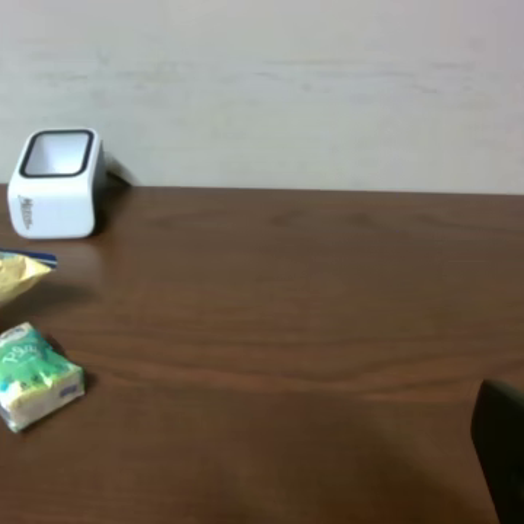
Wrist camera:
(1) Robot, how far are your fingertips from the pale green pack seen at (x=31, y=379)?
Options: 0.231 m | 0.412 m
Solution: 0.231 m
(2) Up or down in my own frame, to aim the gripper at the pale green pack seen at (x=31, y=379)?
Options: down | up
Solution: down
